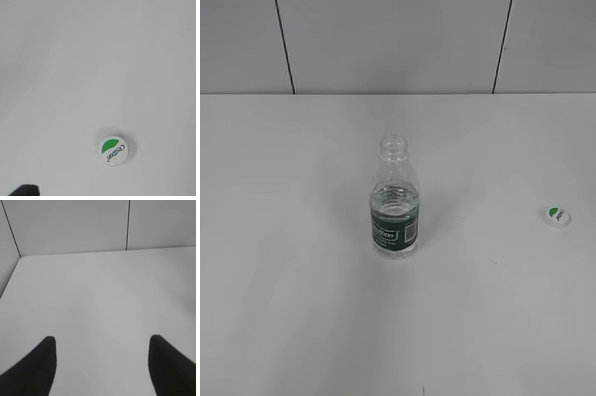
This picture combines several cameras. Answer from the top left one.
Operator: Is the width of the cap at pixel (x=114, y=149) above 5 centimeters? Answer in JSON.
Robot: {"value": false}
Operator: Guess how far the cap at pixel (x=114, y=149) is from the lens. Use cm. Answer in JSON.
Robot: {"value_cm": 34.9}
